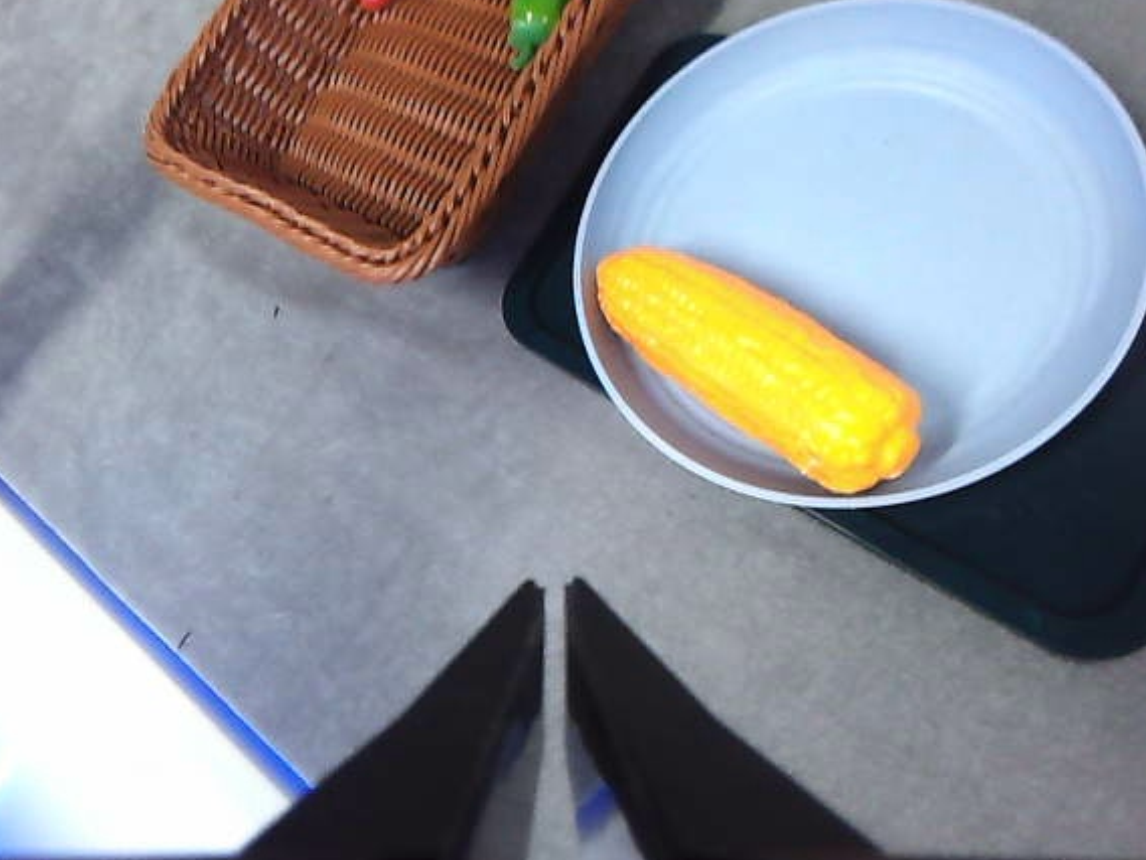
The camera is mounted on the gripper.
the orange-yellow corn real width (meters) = 0.046
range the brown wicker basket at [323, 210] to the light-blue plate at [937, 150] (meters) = 0.262
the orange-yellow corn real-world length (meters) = 0.136
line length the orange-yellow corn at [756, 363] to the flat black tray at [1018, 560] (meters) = 0.105
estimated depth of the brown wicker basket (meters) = 0.417
